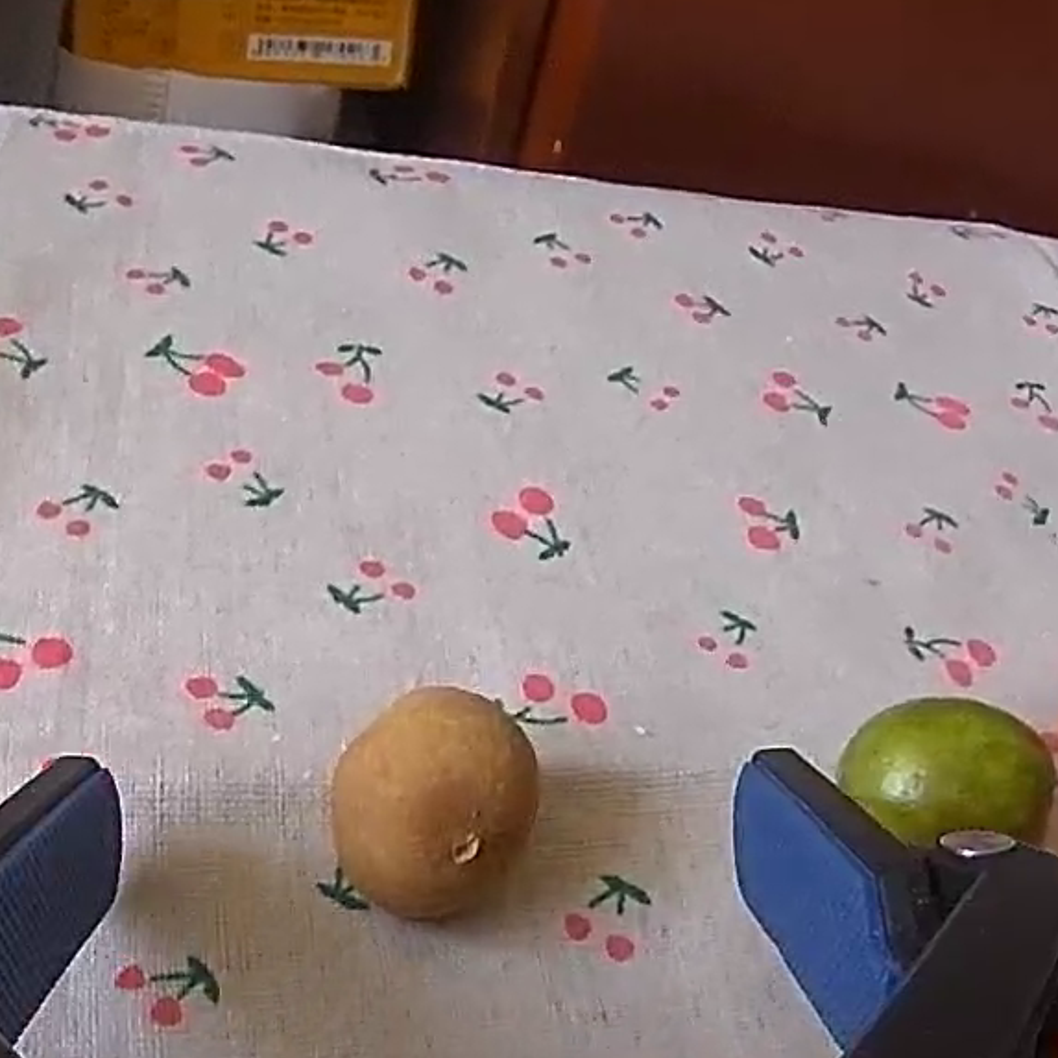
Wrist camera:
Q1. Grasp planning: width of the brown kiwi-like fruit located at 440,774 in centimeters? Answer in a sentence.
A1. It measures about 2.8 centimeters.

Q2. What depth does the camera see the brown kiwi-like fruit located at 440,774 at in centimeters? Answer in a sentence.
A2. Its depth is about 16.1 centimeters.

